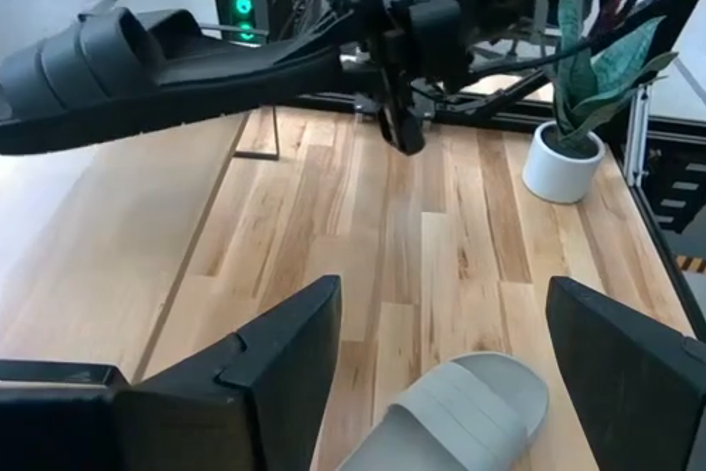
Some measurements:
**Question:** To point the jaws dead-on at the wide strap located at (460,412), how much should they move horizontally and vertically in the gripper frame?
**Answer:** Right by 3 centimetres, then down by 21 centimetres.

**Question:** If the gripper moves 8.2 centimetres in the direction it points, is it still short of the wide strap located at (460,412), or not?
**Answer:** Yes.

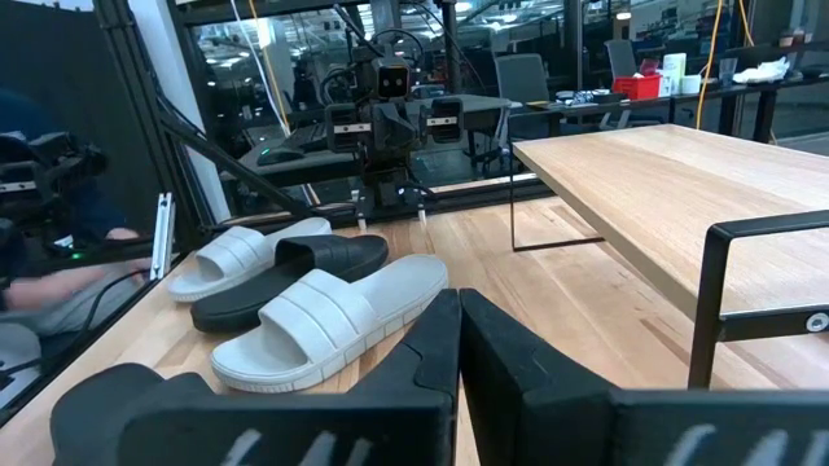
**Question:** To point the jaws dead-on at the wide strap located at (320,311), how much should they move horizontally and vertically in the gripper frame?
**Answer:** Left by 10 centimetres, then down by 14 centimetres.

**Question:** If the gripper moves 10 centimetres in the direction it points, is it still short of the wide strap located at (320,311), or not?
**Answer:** Yes.

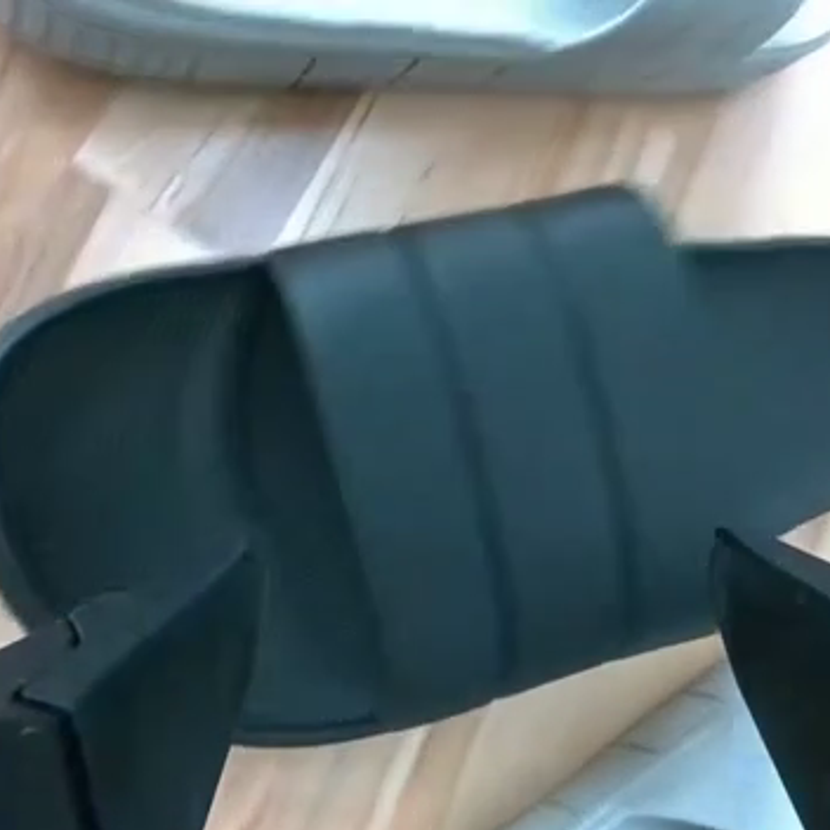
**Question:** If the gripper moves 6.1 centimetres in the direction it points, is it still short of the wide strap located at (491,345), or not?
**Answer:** No.

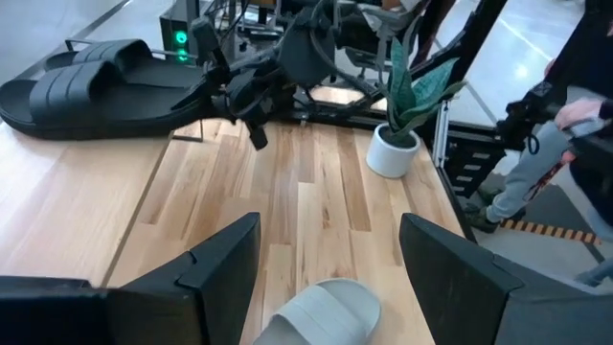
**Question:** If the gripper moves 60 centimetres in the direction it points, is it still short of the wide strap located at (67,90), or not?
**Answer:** No.

